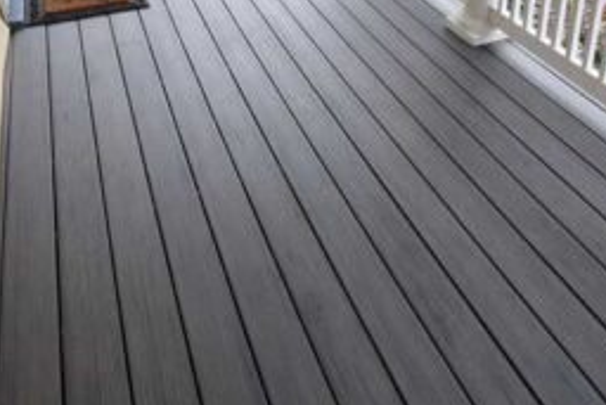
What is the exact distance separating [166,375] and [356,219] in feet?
2.18

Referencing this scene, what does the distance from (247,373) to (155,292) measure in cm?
38

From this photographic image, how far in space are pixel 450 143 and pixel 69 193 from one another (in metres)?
1.24

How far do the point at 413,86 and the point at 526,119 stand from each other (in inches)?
19.5

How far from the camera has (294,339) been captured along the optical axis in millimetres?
1709

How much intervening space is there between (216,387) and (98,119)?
1.32 metres

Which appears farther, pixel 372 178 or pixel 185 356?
pixel 372 178

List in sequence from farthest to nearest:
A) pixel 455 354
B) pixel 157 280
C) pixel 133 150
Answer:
pixel 133 150
pixel 157 280
pixel 455 354

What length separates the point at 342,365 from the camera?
5.36ft

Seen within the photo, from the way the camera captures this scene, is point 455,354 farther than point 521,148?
No

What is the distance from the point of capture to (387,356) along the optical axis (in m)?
1.64

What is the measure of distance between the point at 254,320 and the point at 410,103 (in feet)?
3.72

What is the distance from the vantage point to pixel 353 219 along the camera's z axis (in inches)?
79.6

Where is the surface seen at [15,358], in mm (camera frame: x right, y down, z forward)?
(-646, 348, 1786)

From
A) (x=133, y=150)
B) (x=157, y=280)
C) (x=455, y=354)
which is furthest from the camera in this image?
(x=133, y=150)

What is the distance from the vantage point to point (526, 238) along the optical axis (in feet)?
6.18

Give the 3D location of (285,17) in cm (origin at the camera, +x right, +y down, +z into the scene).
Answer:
(-8, -90, 317)

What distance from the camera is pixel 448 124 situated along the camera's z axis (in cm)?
238

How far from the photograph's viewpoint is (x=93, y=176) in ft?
7.61

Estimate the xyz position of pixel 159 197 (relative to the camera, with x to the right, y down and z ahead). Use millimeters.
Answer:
(-423, -29, 2198)

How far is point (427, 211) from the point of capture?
6.63 ft

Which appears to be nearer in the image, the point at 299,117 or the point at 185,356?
the point at 185,356

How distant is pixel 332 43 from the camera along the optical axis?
2936mm
